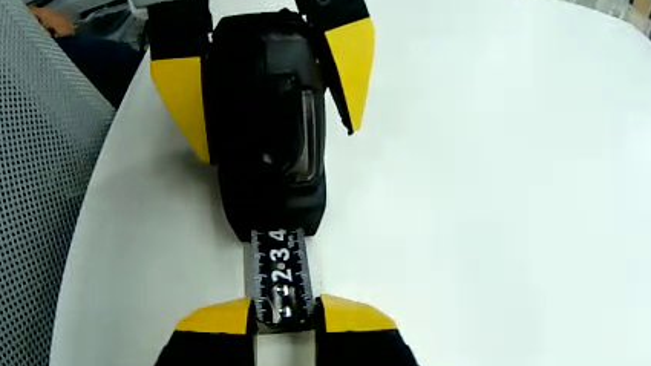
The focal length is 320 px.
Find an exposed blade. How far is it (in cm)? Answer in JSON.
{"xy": [279, 265], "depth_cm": 12.7}
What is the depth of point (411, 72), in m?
0.244
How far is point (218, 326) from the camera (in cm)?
8.2
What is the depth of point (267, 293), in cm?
11.8
